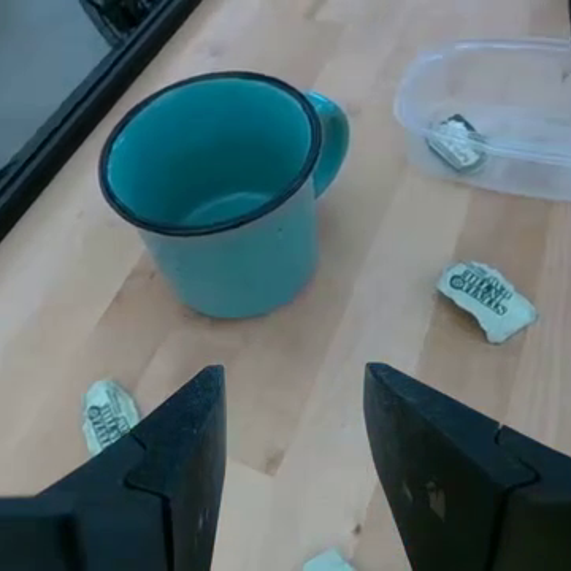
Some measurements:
Does a tool sliding straight from the teal mug to the packet at pixel (481, 297) move toward the image's right edge?
(A) yes
(B) no
A
If you subtract the horizontal image position of the teal mug from that of the packet at pixel (481, 297), measured from the left edge, is the result positive?
(A) no
(B) yes
B
